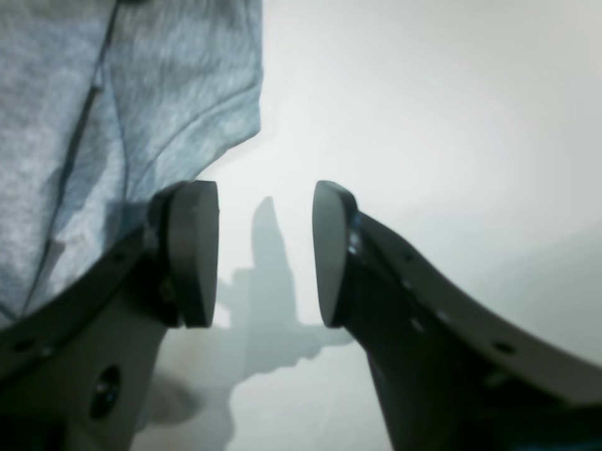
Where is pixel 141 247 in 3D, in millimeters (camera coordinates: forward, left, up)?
(84, 40, -6)

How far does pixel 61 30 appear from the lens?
12.5cm

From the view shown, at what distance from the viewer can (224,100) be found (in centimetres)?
15.1

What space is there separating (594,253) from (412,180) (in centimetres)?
14.2

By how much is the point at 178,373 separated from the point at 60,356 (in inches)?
5.68

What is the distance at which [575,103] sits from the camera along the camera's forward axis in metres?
0.200

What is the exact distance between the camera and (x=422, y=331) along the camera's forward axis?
0.212ft

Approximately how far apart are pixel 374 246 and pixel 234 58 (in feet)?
0.363

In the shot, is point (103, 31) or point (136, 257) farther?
point (103, 31)

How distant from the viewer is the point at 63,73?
127 millimetres

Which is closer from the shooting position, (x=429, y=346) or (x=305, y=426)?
(x=429, y=346)

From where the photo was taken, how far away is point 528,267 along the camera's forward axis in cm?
22.0

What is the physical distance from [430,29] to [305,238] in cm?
11.9

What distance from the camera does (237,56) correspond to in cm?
14.7

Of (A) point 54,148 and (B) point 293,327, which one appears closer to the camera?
(A) point 54,148

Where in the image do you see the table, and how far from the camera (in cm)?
(446, 126), 18.4 cm

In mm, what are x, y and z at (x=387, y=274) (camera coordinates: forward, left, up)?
(76, -19, -11)

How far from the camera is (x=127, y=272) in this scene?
0.241ft
